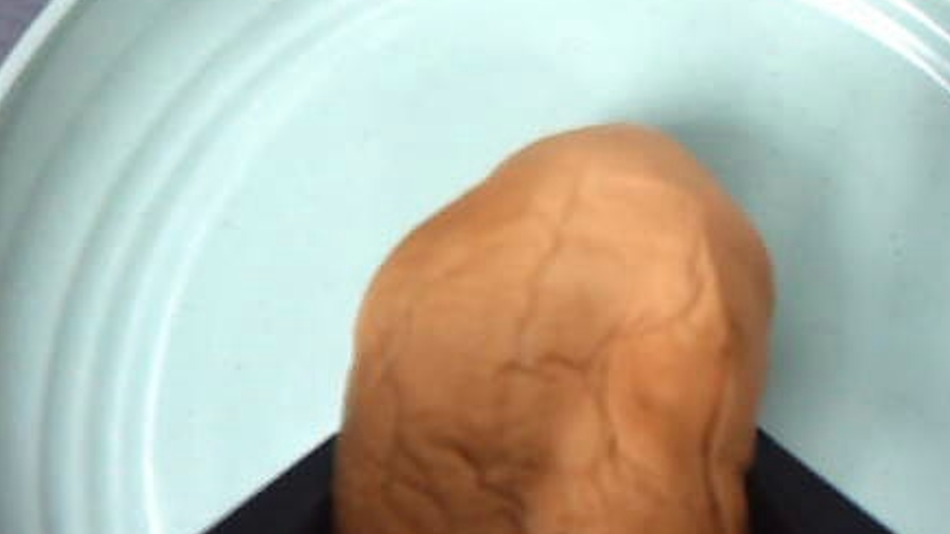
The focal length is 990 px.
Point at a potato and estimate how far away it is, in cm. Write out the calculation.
Position in the image: (548, 443)
Edge pixels: (341, 430), (749, 458)
Apparent size = √((749 − 341)² + (458 − 430)²) = 409 px
True size ≈ 4.4 cm
Distance = focal length × true size / apparent size = 990 × 4.4 / 409 = 10.7 cm
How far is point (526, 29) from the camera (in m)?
0.160
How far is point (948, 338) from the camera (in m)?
0.143
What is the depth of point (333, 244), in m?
0.160
